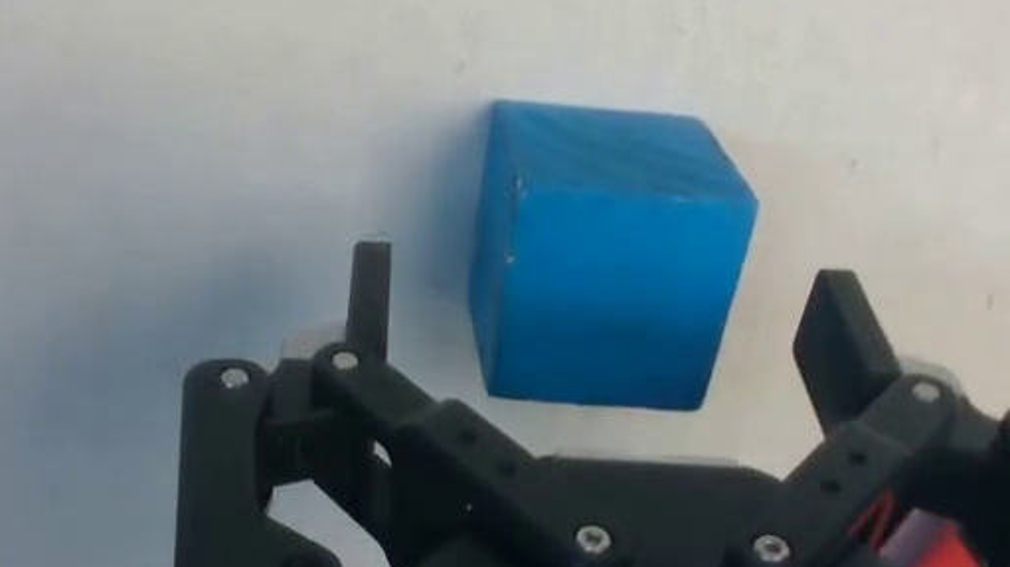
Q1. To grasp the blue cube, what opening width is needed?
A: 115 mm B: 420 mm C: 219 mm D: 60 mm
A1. D: 60 mm

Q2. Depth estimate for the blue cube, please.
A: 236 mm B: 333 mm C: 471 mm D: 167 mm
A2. A: 236 mm

